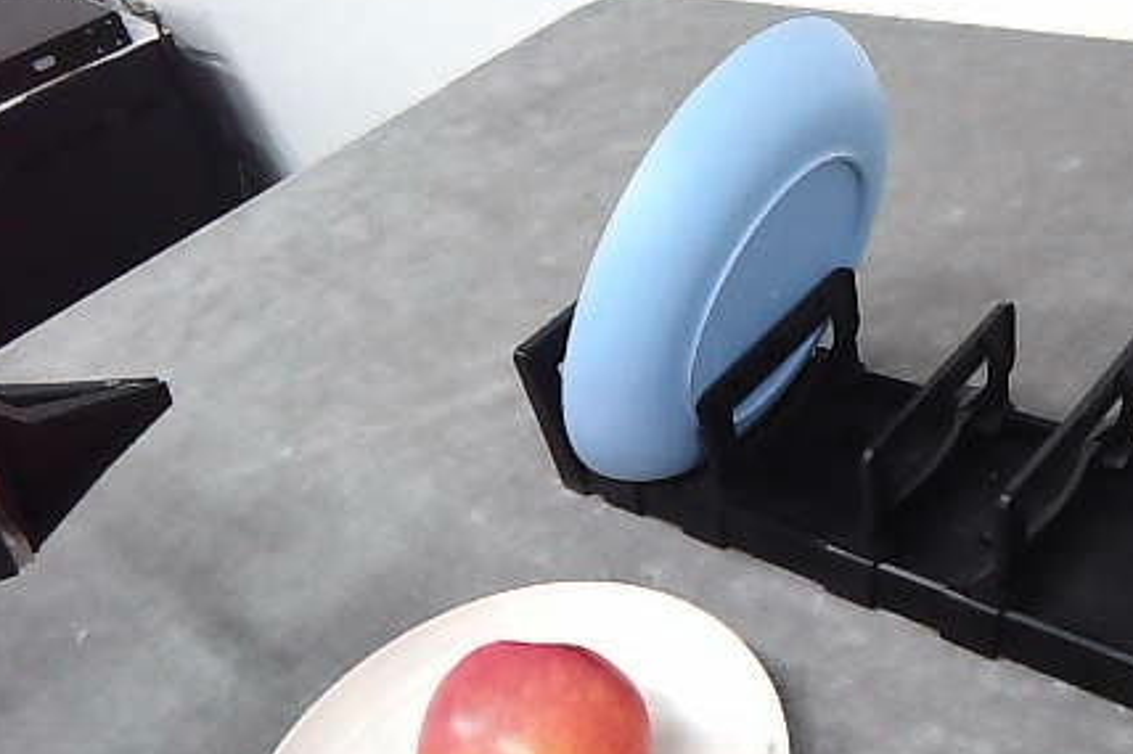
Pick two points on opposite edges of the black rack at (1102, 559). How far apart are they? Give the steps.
Actual size ≈ 12.2 cm
Edge pixels: (996, 654), (1120, 353)
Size in pixels = √((1120 - 996)² + (654 - 353)²) = 326 px
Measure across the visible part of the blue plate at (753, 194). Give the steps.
Actual size ≈ 18.1 cm
Edge pixels: (569, 433), (867, 61)
Size in pixels = √((867 - 569)² + (433 - 61)²) = 477 px
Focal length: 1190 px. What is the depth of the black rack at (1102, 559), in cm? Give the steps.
Distance from the camera = focal length · actual size / size in pixels = 1190 · 12.2 / 326 = 44.5 cm
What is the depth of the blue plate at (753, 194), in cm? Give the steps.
Distance from the camera = focal length · actual size / size in pixels = 1190 · 18.1 / 477 = 45.2 cm
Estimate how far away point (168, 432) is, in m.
0.681
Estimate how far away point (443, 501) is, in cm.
58.6
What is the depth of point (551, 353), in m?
0.531
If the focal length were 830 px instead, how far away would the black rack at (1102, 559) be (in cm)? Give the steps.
Distance from the camera = focal length · actual size / size in pixels = 830 · 12.2 / 326 = 31.1 cm
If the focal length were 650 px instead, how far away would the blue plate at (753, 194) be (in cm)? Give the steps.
Distance from the camera = focal length · actual size / size in pixels = 650 · 18.1 / 477 = 24.7 cm
